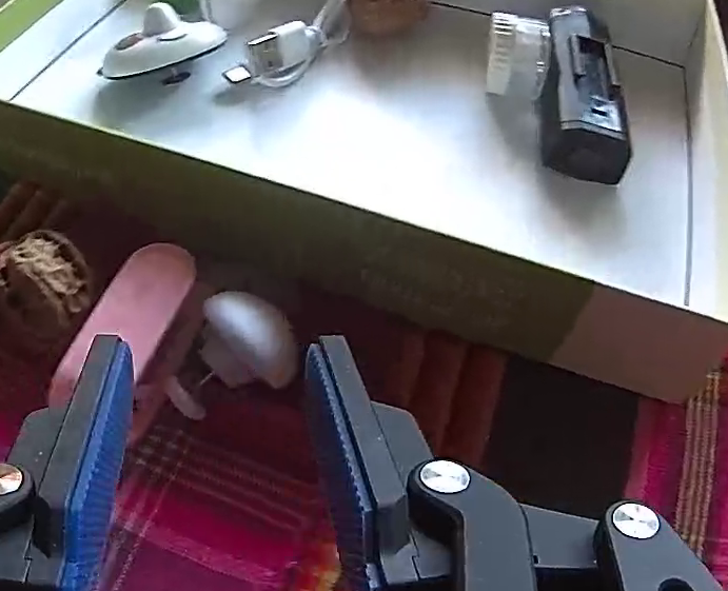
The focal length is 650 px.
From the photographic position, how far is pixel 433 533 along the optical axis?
8.2 centimetres

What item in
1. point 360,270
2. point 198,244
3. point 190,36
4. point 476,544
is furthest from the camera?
point 190,36

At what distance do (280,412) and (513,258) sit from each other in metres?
0.063

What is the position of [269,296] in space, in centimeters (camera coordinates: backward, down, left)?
(-16.7, 0.0, 2.4)

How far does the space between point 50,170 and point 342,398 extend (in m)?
0.126

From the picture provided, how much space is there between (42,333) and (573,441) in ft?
0.423

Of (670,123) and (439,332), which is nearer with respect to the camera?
(439,332)

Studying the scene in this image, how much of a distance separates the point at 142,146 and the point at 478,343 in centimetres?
9.6

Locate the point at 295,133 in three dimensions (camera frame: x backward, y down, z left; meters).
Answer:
(-0.199, -0.051, 0.021)

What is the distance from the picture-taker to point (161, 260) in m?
0.143

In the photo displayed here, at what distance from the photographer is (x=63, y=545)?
7.0 cm

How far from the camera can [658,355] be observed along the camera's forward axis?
5.41 inches

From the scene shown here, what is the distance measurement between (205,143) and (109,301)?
7.9 centimetres

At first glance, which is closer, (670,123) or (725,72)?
(725,72)

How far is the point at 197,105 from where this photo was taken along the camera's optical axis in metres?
0.206

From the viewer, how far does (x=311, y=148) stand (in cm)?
19.6

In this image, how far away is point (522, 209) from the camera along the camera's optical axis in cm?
18.4

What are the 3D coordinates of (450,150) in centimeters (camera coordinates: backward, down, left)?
(-19.7, -4.4, -2.8)

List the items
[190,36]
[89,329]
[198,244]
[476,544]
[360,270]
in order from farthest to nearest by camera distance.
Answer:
[190,36] → [198,244] → [360,270] → [89,329] → [476,544]

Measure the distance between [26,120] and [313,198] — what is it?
88 millimetres

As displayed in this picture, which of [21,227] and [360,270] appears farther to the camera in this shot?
[21,227]

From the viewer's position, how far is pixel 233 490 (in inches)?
5.48

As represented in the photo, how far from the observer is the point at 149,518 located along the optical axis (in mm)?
134
